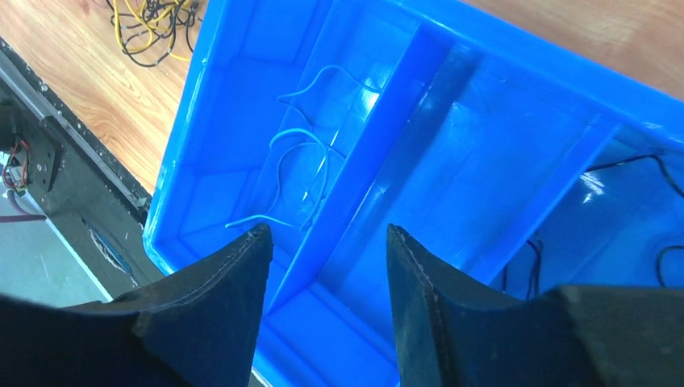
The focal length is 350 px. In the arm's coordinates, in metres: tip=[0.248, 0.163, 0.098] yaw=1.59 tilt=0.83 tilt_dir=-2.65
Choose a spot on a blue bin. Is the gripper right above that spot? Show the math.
Blue bin: at (454, 120)
Going straight down, the gripper lands at: (388, 200)
Gap right in the image ≈ 0.039 m
Gap up in the image ≈ 0.050 m
Image right, in the arm's axes = (cos(yaw), sin(yaw)) = (cos(1.59), sin(1.59)) = (-0.019, 1.000)
Image up, in the arm's axes = (-sin(yaw), cos(yaw)) = (-1.000, -0.019)
Move = gap right × image right + gap up × image up = 0.039 × (-0.019, 1.000) + 0.050 × (-1.000, -0.019) = (-0.051, 0.038) m
New position = tip + move = (0.248, 0.163) + (-0.051, 0.038) = (0.197, 0.201) m
Distance to move = √((-0.051)² + 0.038²) = 0.064 m
Lined up (within 0.02 m)? 0.064 ≥ 0.02, so no
